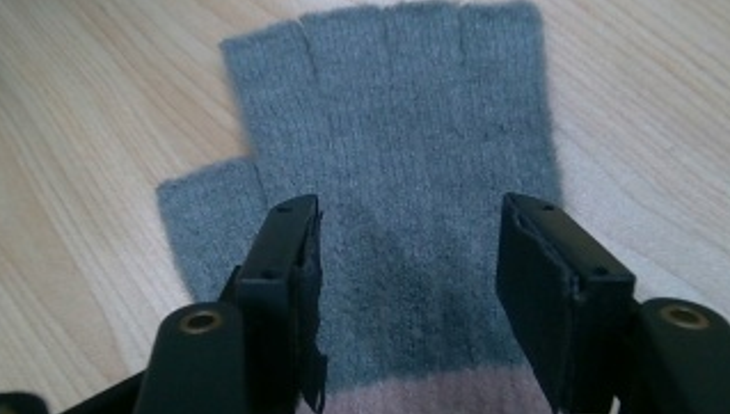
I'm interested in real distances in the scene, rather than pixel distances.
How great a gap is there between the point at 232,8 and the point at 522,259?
0.407 feet

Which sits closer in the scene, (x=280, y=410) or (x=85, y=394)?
(x=280, y=410)

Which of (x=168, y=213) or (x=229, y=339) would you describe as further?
(x=168, y=213)

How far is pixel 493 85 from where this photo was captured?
5.51 inches

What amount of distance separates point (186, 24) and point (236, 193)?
6.2 centimetres

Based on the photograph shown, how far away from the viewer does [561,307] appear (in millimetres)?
73

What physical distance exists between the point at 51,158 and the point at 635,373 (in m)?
0.161

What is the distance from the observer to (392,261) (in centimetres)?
11.6

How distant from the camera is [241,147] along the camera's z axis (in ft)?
0.483

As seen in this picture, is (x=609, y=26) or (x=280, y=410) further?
(x=609, y=26)

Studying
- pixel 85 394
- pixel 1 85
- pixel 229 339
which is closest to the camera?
pixel 229 339

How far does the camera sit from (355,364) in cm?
11.0

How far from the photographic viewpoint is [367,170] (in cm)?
13.1

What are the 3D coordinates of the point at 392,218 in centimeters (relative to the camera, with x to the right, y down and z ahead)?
(0.7, 0.3, 12.4)

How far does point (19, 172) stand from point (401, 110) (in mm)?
118

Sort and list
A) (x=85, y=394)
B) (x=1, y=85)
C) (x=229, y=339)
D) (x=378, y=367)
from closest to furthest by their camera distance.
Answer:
(x=229, y=339), (x=378, y=367), (x=85, y=394), (x=1, y=85)

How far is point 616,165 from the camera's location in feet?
0.449

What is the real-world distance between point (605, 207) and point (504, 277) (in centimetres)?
5.5

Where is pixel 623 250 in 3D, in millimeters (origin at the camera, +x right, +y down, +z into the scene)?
(69, 12, 132)

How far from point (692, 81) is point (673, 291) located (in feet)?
0.200

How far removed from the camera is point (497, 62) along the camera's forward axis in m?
0.142

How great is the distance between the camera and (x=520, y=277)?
0.090 metres

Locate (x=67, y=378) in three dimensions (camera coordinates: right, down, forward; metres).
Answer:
(-0.081, 0.047, 0.136)
